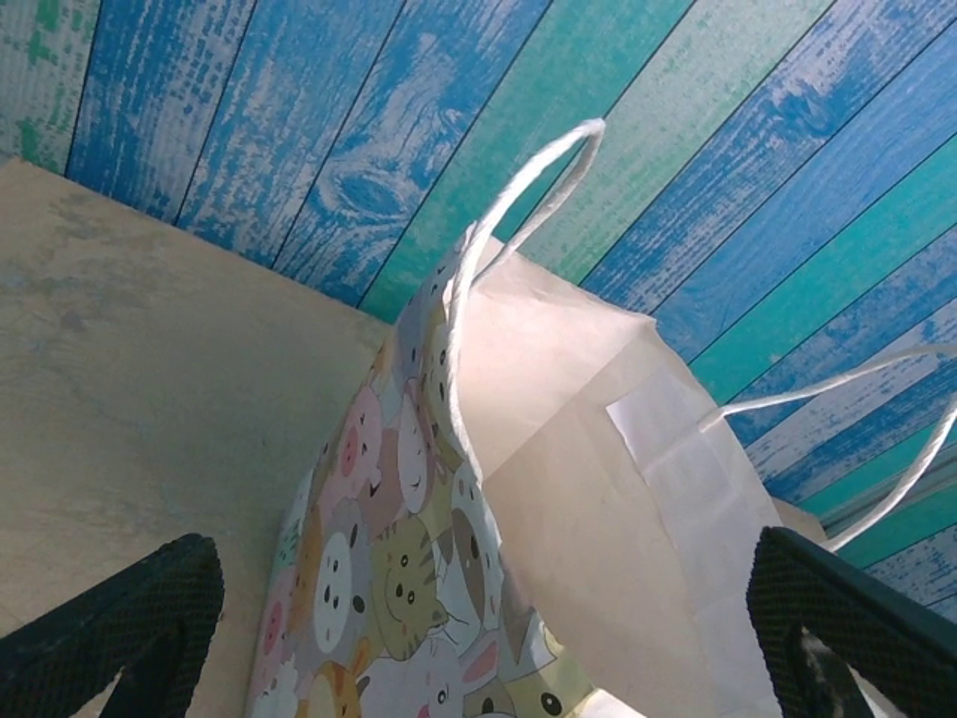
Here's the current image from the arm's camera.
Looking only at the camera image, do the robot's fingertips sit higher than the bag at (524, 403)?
No
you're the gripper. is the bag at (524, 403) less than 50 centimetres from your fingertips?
Yes
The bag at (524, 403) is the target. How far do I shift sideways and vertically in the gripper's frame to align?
2.3 centimetres right; 10.8 centimetres down
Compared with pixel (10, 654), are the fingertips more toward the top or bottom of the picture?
Top
